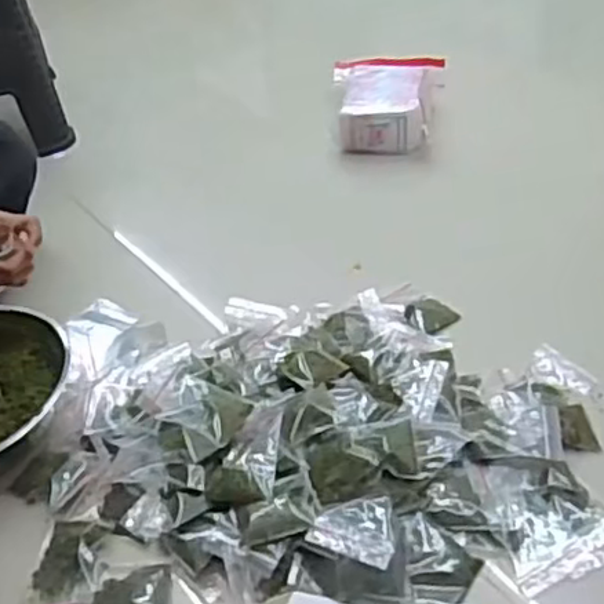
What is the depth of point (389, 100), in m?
1.299
